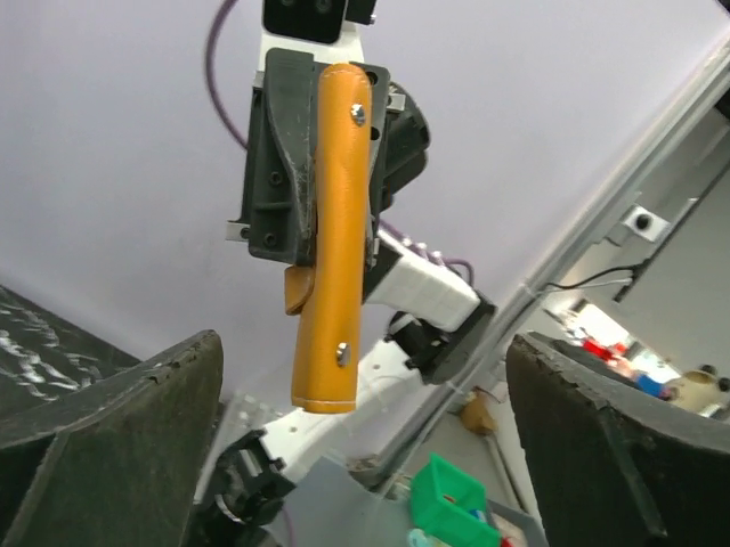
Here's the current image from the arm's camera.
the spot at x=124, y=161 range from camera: 29 inches
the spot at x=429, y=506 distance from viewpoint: 33 inches
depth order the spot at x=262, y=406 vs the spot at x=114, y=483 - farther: the spot at x=262, y=406
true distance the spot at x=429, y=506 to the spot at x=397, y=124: 29 inches
